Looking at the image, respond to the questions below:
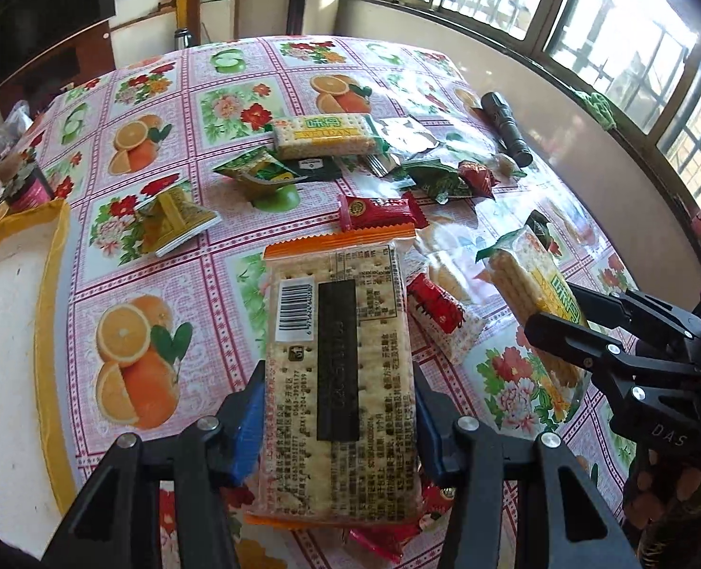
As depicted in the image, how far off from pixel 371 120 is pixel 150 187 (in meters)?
0.218

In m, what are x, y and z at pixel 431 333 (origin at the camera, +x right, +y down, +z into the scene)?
(0.052, 0.031, 0.181)

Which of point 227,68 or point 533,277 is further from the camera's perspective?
point 227,68

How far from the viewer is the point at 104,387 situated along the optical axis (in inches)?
4.99

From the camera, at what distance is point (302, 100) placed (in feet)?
0.934

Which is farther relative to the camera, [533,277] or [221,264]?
[221,264]

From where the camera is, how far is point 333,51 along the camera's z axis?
13.24 inches

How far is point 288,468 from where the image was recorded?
0.273 ft

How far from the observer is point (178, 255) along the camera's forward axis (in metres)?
0.183

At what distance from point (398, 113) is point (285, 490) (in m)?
0.374

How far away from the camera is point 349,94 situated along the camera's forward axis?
302 mm

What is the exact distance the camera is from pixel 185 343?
0.507 feet

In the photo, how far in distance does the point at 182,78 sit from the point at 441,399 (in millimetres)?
427

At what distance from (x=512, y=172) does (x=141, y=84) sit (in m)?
0.503

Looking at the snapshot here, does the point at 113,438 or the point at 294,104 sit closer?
the point at 113,438

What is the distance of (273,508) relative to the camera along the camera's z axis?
7.6cm

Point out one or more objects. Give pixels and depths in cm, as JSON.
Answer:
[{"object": "orange-edged cracker pack", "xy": [339, 365], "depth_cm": 9.9}, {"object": "floral tablecloth", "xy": [185, 275], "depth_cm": 17.6}]

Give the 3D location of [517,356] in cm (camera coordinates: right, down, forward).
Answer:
(12.7, 5.3, 19.1)
